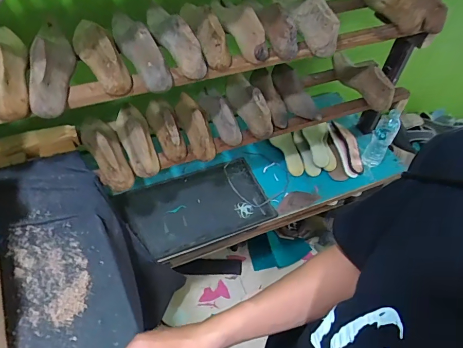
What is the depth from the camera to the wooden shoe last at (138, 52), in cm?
70.5
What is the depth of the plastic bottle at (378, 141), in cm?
116.7
